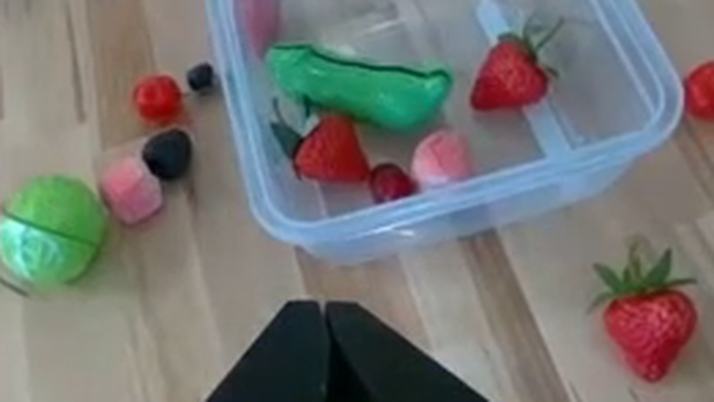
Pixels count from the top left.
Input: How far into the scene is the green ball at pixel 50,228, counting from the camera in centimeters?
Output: 40.5 cm
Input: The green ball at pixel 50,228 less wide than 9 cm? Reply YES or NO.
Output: YES
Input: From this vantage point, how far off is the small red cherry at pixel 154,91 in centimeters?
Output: 45.7 cm
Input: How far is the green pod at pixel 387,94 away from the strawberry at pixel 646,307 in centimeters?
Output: 14.6 cm
